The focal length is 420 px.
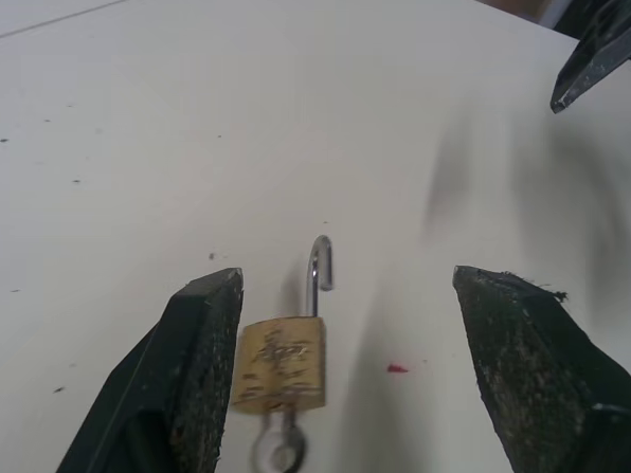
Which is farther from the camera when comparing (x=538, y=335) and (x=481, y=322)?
(x=481, y=322)

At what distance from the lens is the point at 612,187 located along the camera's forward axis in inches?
9.97

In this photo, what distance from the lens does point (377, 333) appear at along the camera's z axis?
14.2 cm

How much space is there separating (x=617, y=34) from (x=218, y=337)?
13.8cm

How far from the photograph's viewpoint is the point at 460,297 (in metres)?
0.103

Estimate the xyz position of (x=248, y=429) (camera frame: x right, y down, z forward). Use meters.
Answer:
(-0.018, 0.052, 0.111)

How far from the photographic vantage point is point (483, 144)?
0.249 metres

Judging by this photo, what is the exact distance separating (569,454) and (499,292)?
30 millimetres

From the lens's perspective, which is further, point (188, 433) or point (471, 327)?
point (471, 327)

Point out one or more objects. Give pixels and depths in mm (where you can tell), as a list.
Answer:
- brass padlock (282, 365): 110 mm
- pale table (187, 125)

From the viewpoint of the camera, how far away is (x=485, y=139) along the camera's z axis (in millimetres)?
253

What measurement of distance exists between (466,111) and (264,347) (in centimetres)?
22.4

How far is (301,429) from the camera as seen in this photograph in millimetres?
114

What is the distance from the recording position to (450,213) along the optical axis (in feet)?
0.644

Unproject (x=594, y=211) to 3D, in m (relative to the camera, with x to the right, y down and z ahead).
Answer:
(0.155, -0.014, 0.230)

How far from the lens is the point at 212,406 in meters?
0.073

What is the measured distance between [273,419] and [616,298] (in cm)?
16.4

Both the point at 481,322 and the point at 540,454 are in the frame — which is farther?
the point at 481,322
